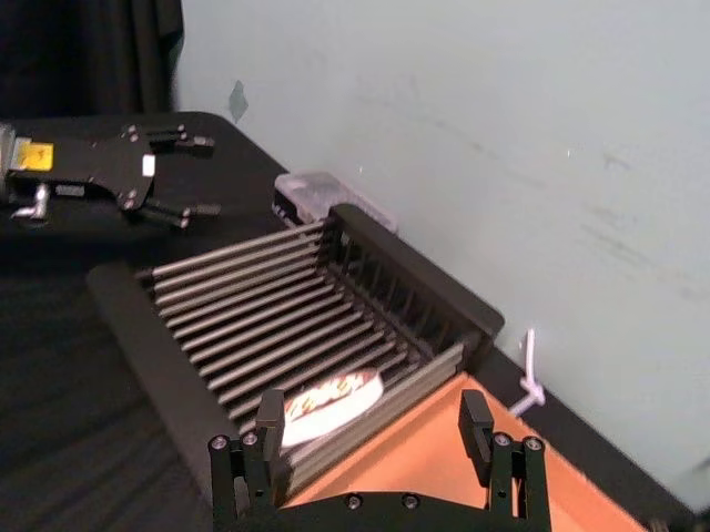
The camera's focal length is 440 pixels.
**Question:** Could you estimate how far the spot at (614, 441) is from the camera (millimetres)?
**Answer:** 404

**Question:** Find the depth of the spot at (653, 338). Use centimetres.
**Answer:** 36

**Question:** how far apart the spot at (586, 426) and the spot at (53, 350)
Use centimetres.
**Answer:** 48

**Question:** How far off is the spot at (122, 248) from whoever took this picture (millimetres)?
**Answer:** 482

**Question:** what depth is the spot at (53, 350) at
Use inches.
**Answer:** 14

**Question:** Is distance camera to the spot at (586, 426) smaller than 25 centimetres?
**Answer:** no

